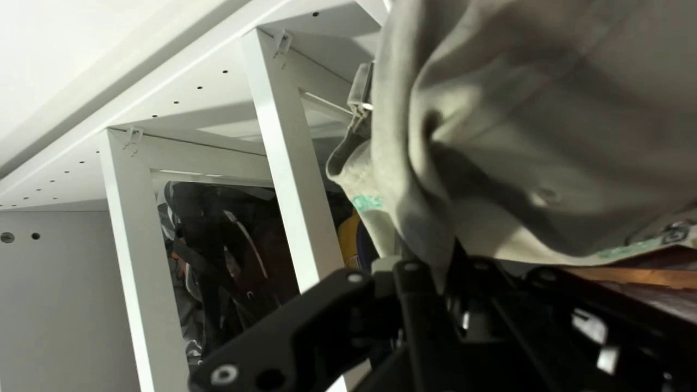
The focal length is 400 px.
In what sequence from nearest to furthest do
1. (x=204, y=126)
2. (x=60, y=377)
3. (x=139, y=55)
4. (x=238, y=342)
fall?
(x=238, y=342), (x=139, y=55), (x=204, y=126), (x=60, y=377)

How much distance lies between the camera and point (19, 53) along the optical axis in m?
0.303

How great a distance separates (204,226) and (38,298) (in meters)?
0.257

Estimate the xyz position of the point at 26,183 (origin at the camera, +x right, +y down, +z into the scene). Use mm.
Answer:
(-364, -17, 449)

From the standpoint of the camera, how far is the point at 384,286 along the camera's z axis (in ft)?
0.404

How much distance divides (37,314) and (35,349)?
0.043m

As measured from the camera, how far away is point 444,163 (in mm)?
150

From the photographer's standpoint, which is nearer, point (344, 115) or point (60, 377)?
point (344, 115)

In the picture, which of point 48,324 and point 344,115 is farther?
point 48,324

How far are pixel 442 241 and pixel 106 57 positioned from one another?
1.085ft

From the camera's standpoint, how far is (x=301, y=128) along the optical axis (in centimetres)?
30.0

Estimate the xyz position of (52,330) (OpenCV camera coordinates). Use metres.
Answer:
(-0.392, 0.173, 0.524)

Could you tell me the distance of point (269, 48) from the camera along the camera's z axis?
297mm

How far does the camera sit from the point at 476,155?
0.151m

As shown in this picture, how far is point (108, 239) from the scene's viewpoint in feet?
2.031

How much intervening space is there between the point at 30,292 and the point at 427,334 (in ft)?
2.018

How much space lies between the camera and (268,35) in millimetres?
299

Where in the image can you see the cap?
(533, 126)
